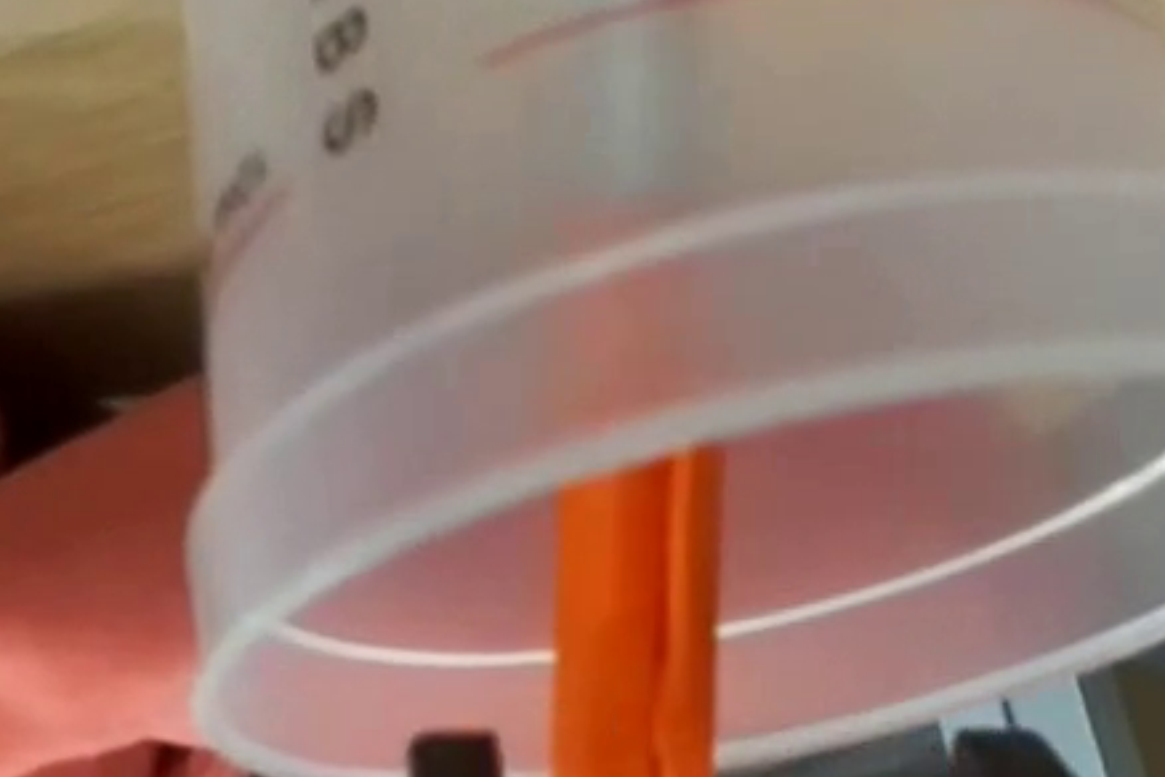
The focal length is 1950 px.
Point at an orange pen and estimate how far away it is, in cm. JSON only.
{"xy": [626, 669], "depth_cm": 16.3}
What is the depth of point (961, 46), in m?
0.13
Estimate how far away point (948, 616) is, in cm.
19.1
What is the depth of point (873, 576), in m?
0.20
